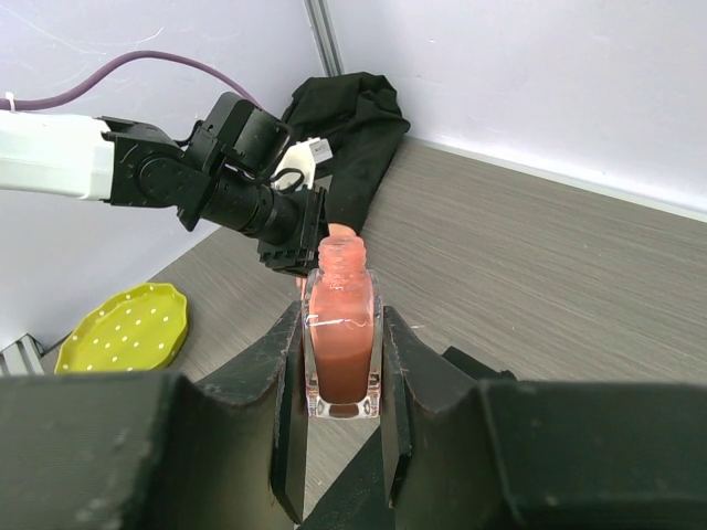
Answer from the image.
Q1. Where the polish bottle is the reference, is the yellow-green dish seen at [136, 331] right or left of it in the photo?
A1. left

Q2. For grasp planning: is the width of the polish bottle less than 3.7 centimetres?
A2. yes

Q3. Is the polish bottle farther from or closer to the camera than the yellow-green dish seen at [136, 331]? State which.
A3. closer

